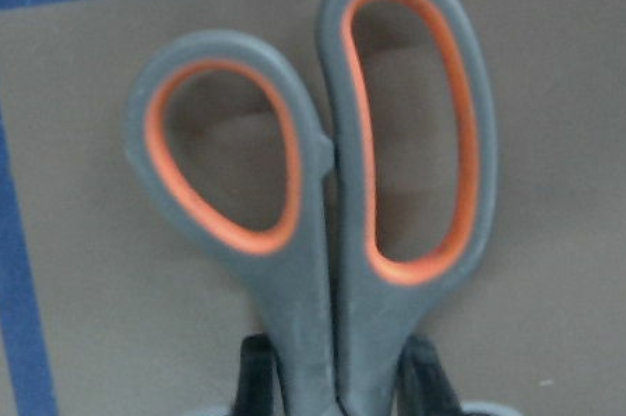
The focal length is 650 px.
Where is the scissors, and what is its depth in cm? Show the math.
Location: (338, 348)
Endpoints: (236, 276), (495, 132)
Apparent span = √((495 - 236)² + (276 - 132)²) = 296 px
Actual span ≈ 6.8 cm
Distance from the camera = focal length · actual span / apparent span = 650 · 6.8 / 296 = 14.9 cm
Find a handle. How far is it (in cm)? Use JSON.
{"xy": [386, 295], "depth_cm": 14.2}
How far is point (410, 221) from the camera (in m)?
0.16
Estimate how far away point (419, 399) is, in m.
0.13
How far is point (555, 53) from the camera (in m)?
0.15
